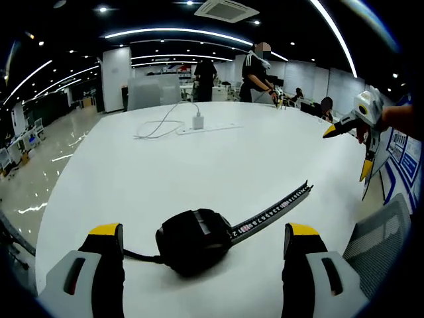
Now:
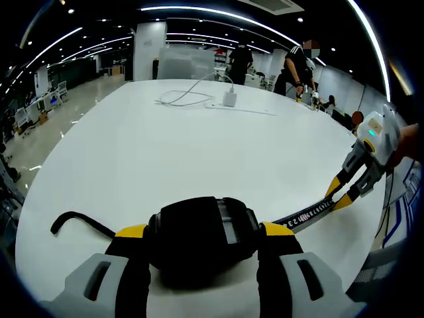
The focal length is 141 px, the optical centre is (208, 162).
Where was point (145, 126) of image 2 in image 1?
[130, 163]
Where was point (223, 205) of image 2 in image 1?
[198, 214]
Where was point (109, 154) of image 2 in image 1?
[107, 192]
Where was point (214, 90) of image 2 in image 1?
[183, 115]
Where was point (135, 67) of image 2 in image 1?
[105, 97]
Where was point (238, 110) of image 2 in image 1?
[207, 131]
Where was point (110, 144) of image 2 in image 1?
[106, 184]
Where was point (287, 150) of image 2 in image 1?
[255, 158]
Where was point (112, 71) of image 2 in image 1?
[84, 103]
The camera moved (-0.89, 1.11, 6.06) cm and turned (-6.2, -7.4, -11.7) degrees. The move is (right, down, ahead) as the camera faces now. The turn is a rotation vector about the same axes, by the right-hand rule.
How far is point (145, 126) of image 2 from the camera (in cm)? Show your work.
Same point in image 1: (130, 163)
Lens distortion: too large to triangulate
Depth ≈ 30.2 cm
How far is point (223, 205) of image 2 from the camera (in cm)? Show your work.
Same point in image 1: (198, 214)
Lens distortion: small
Without the rotation = (198, 214) rotated by (6.2, 7.4, 11.7) degrees = (208, 196)
Shift in x = 208 - 223 = -15 px
Pixels from centre = 208 - 208 = 0 px
Depth = (focal length × move right - pixels from centre × move ahead) / shift = (141 × (-0.89) - 0 × 6.06) / (-15) = (-125.49 - 0) / (-15) = -125.49 / (-15) = 8.4 cm
